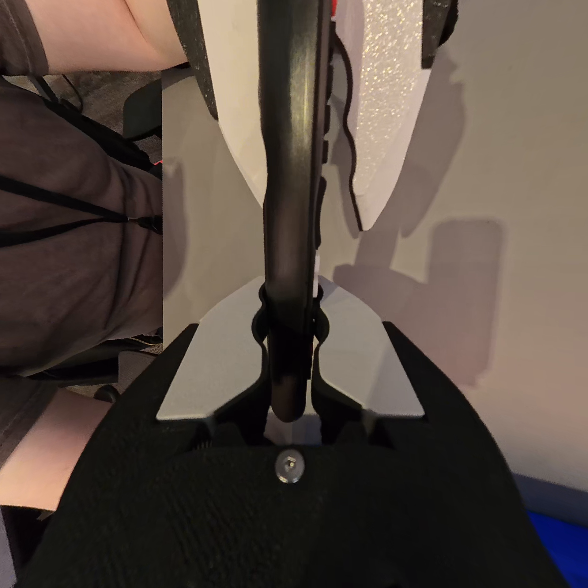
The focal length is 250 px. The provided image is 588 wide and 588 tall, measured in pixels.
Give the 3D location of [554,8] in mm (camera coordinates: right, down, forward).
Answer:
(190, -209, 181)

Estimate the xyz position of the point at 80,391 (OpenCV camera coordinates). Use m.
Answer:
(-1.351, 0.616, 1.558)

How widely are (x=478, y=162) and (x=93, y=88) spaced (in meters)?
2.339

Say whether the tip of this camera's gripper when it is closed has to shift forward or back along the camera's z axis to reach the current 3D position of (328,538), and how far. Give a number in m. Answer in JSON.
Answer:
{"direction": "back", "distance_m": 0.104}

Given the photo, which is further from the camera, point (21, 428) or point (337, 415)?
point (21, 428)

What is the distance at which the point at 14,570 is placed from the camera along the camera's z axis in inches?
16.91

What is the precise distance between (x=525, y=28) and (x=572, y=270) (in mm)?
186

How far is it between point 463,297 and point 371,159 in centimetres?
16.6

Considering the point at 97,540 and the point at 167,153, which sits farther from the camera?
the point at 167,153

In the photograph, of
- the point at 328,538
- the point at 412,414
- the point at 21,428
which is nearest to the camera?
the point at 328,538

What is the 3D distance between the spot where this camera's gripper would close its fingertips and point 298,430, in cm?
19.0

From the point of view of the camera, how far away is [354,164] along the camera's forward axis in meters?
0.098

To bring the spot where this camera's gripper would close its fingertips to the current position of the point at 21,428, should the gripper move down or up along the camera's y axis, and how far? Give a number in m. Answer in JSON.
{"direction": "down", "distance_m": 0.125}

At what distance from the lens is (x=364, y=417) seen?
2.52 inches

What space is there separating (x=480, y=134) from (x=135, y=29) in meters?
0.369

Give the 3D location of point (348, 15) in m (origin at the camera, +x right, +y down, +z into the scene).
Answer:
(0.017, -0.086, 0.076)

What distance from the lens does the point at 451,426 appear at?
0.061m

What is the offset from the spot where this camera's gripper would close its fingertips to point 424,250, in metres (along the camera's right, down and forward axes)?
(0.115, -0.031, 0.069)

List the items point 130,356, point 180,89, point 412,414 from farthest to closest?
point 130,356 > point 180,89 > point 412,414

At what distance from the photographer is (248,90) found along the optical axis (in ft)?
0.313

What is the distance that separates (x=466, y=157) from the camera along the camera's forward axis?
7.96 inches

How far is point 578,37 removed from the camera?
0.576 ft

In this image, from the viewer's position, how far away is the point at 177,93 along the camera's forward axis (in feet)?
1.076

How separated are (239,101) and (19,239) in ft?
1.082

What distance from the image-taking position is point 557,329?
0.591 feet

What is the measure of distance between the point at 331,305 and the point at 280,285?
2.6 cm

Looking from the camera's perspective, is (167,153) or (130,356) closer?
(167,153)
